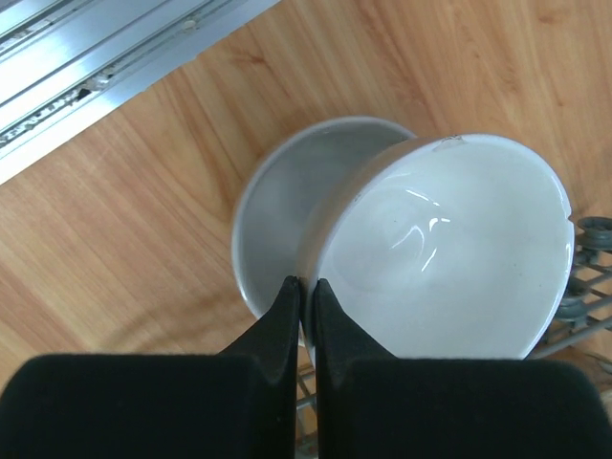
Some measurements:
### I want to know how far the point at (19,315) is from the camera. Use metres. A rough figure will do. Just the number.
0.21

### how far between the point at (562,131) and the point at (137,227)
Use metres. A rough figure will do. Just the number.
0.30

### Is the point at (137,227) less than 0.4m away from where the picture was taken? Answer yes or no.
Yes.

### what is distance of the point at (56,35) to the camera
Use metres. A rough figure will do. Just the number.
0.20

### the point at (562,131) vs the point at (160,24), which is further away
point at (562,131)

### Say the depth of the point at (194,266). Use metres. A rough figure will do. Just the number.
0.24

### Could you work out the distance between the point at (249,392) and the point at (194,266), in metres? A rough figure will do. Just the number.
0.21

